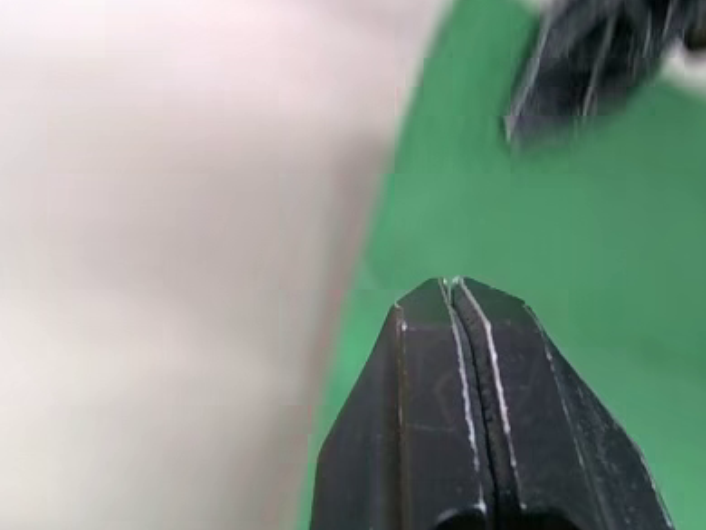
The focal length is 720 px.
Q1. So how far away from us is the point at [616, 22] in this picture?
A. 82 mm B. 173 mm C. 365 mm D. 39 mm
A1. B

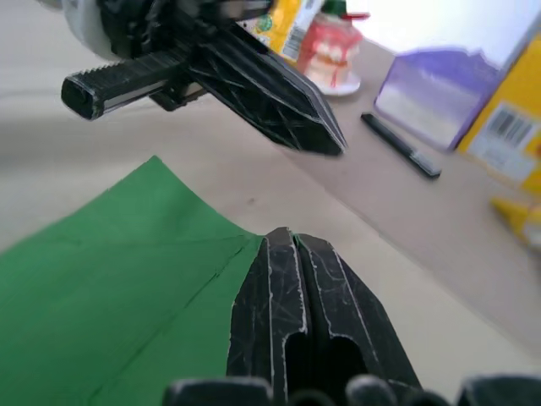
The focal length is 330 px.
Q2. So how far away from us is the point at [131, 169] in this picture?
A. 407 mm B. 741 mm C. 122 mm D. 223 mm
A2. D

